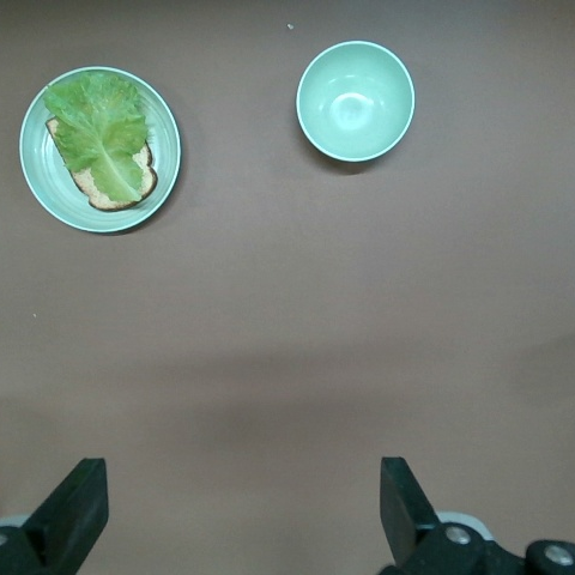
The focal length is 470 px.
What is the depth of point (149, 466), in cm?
63.1
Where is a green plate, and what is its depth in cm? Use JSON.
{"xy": [48, 179], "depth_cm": 58.2}
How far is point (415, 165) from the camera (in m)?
0.587
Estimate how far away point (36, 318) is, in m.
0.614
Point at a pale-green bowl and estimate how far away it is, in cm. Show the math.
Position in the image: (355, 90)
Endpoints: (355, 41), (355, 161)
Size in the image = 161 - 41 = 120 px
Physical size: about 13.2 cm
Distance = focal length * physical size / size in the image = 470 * 13.2 / 120 = 51.7 cm
